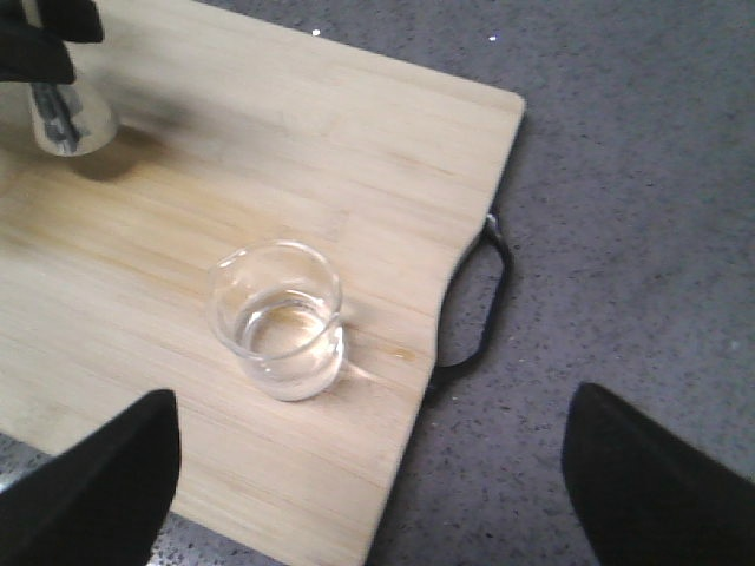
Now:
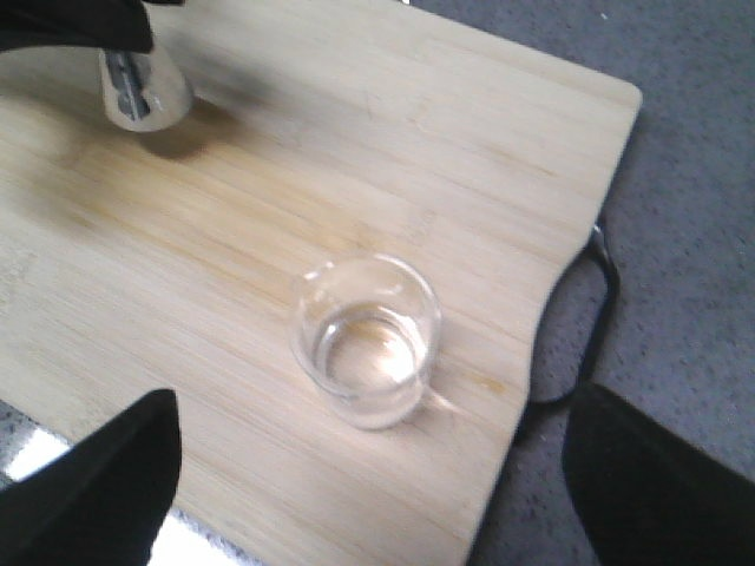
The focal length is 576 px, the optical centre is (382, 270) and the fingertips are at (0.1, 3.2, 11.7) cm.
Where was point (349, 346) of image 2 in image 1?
[272, 330]
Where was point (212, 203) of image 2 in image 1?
[141, 217]
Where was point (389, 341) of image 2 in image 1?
[308, 322]
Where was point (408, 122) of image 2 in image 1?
[321, 136]
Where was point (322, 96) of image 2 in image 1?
[241, 117]
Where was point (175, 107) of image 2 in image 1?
[102, 134]
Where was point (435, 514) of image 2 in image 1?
[356, 467]
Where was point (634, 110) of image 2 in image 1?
[518, 115]
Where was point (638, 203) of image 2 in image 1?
[528, 194]
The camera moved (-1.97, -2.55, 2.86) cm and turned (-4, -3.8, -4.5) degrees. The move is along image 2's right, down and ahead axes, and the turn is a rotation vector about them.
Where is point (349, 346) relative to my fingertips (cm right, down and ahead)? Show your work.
Same point in image 1: (272, 330)
Lens distortion: small
Corrected for the turn = (272, 330) rotated by (4, 3.8, 4.5) degrees = (309, 282)
Disparity in y = 282 - 346 = -64 px
Pixels from centre = 282 - 270 = 12 px
Depth = (focal length × move down - pixels from centre × move ahead) / disparity = (576 × (-2.55) - 12 × 2.86) / (-64) = (-1468.8 - 34.32) / (-64) = -1503.12 / (-64) = 23.5 cm
Right of the camera = (x - centre x) × depth / focal length = (349 - 382) × 23.5 / 576 = -1.3 cm
Down from the camera = (y - centre y) × depth / focal length = (346 - 270) × 23.5 / 576 = 3.1 cm
From the fingertips = (right, down, depth) - fingertips = (-1.3, 3.1, 23.5) - (0.1, 3.2, 11.7) = (-1.4, -0.1, 11.8) cm
Would the fingertips close on that exact spot? no
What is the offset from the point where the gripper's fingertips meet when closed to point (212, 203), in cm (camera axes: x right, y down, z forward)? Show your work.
Same point in image 1: (141, 217)
Lens distortion: small
Corrected for the turn = (141, 217) rotated by (4, 3.8, 4.5) degrees = (189, 161)
Disparity in y = 161 - 203 = -42 px
Pixels from centre = 161 - 270 = -109 px
Depth = (focal length × move down - pixels from centre × move ahead) / disparity = (576 × (-2.55) - (-109) × 2.86) / (-42) = (-1468.8 - (-311.74)) / (-42) = -1157.06 / (-42) = 27.5 cm
Right of the camera = (x - centre x) × depth / focal length = (212 - 382) × 27.5 / 576 = -8.1 cm
Down from the camera = (y - centre y) × depth / focal length = (203 - 270) × 27.5 / 576 = -3.2 cm
From the fingertips = (right, down, depth) - fingertips = (-8.1, -3.2, 27.5) - (0.1, 3.2, 11.7) = (-8.2, -6.4, 15.8) cm
Would the fingertips close on that exact spot? no
